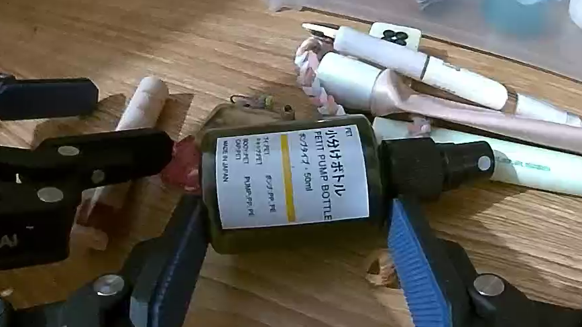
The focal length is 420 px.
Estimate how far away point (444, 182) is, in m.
0.127
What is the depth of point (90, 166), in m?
0.121
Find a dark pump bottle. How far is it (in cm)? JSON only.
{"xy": [281, 183], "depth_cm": 11.0}
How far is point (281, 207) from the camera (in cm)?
10.8
